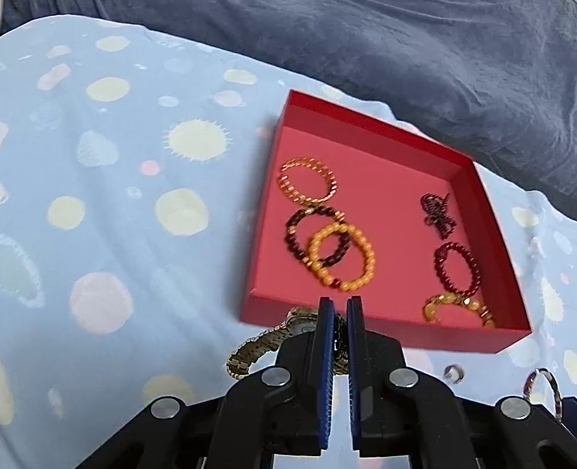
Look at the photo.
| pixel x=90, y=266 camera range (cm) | 23.5 |
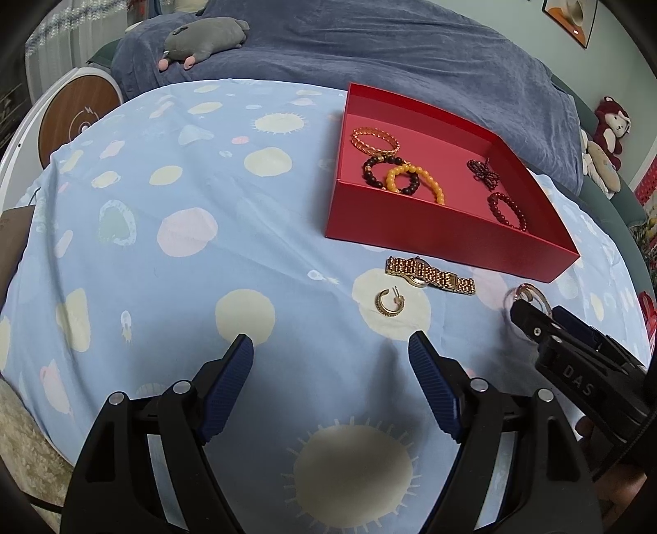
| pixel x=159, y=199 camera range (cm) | 17.1 |
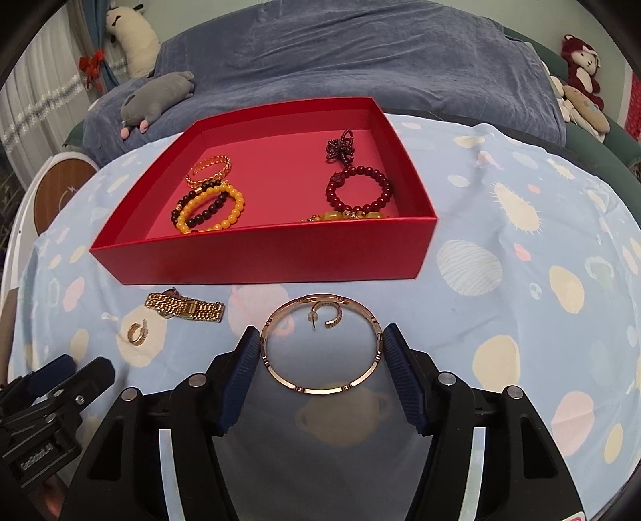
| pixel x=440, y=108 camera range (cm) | 65.0 |
